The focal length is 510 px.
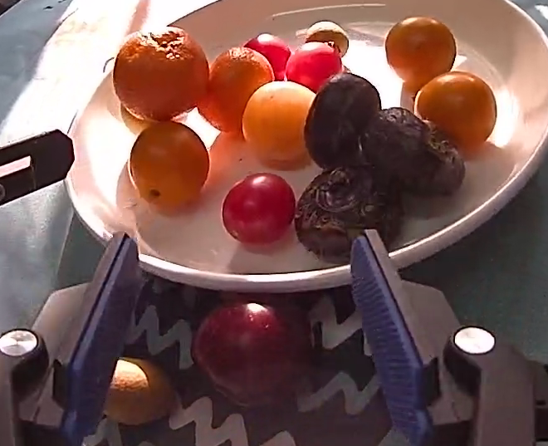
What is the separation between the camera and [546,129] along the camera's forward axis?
0.176m

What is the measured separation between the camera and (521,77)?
0.227 meters

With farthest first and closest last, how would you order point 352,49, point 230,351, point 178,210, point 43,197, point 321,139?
point 352,49 → point 43,197 → point 178,210 → point 321,139 → point 230,351

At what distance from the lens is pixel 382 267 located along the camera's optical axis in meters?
0.106

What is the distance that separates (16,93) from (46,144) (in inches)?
9.86

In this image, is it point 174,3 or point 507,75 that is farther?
point 174,3

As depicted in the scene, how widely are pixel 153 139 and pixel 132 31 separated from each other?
0.215m

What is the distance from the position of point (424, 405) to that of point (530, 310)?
0.384 feet

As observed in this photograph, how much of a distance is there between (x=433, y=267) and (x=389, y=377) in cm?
11.1

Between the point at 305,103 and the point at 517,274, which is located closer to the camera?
the point at 517,274

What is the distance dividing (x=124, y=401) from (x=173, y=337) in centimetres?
4.1

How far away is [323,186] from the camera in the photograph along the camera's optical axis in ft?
0.643

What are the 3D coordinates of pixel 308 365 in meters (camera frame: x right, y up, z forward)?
(0.012, -0.048, 0.167)

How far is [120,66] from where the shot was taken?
0.716 ft

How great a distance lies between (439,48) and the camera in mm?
236

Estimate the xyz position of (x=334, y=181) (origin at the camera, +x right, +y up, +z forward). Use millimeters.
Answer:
(23, 16, 195)

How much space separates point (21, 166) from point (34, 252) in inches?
4.65

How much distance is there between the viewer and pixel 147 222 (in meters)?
0.234

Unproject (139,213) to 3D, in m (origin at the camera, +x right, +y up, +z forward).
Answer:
(-0.064, 0.004, 0.238)

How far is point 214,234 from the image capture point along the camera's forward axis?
8.73 inches

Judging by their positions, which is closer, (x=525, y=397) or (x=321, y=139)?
(x=525, y=397)

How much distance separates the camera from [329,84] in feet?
0.684

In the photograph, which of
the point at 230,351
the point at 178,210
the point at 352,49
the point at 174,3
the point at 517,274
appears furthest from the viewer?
the point at 174,3
